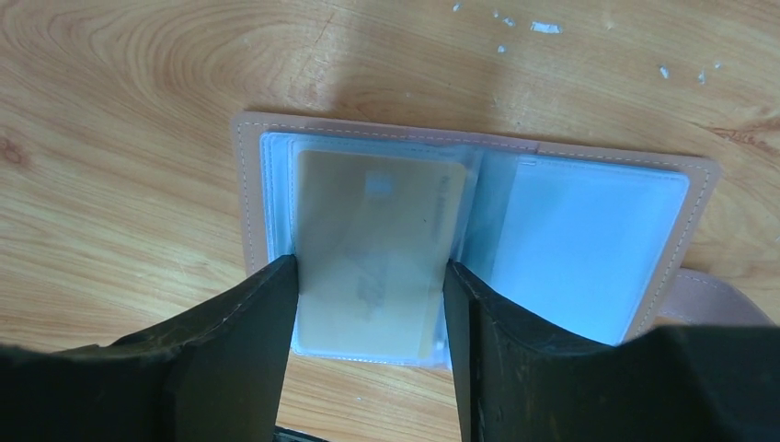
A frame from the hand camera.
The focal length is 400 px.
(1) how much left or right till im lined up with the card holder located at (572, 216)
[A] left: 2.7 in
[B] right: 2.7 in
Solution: B
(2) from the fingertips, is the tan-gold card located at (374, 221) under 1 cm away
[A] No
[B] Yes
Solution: A
